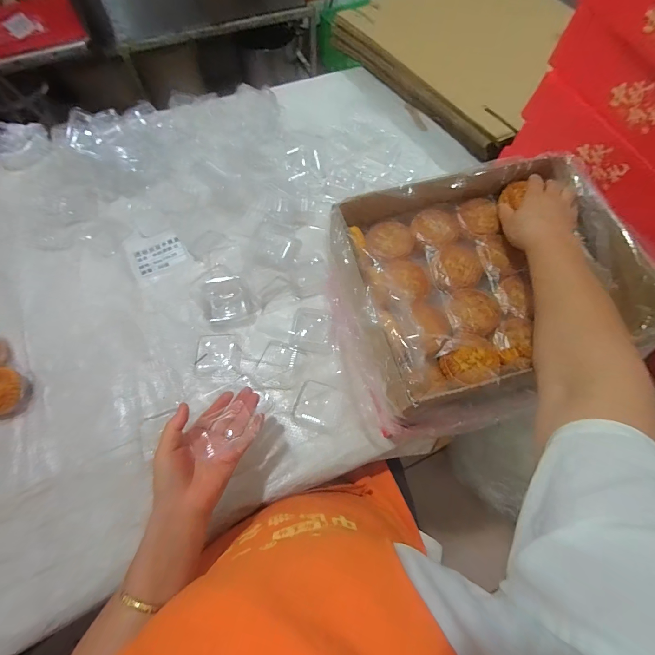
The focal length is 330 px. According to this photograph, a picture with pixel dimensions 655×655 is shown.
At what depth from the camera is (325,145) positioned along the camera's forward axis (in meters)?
0.754

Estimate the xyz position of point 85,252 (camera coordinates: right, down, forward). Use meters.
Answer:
(-0.482, -0.150, 0.650)

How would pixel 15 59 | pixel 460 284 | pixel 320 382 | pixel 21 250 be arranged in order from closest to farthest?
pixel 460 284
pixel 320 382
pixel 21 250
pixel 15 59

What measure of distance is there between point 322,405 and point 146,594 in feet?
1.009

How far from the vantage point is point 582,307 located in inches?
12.49

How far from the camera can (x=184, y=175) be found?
0.700m

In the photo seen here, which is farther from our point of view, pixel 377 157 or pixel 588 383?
pixel 377 157

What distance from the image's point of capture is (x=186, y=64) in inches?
58.63

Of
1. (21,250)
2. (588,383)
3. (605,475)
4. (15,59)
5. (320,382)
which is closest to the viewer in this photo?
(605,475)

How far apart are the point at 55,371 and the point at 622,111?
0.964 meters

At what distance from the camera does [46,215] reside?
688 millimetres

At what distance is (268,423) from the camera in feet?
1.700

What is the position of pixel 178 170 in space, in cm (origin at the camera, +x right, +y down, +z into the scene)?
(-32.1, -33.9, 70.2)

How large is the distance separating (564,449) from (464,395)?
119 millimetres

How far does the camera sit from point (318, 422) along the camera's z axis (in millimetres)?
526

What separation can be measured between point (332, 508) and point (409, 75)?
3.102 feet

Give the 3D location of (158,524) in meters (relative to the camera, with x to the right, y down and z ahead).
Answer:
(-0.173, 0.201, 0.333)

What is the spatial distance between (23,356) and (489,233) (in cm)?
80.3

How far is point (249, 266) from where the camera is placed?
2.075ft

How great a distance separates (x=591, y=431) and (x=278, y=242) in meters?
0.567

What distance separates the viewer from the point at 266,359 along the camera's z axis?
57.0cm

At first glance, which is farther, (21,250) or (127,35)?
(127,35)

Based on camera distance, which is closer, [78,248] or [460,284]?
[460,284]
